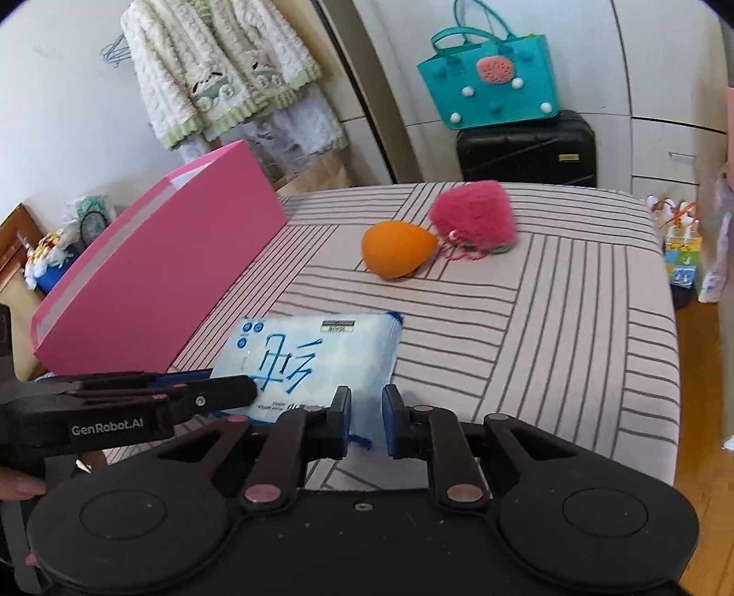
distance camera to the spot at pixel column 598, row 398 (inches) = 5.3
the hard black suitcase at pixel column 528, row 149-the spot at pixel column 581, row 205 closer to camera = spot at pixel column 581, row 205
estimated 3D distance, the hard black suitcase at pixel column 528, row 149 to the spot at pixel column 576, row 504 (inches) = 31.8
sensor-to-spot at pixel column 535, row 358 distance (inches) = 6.4
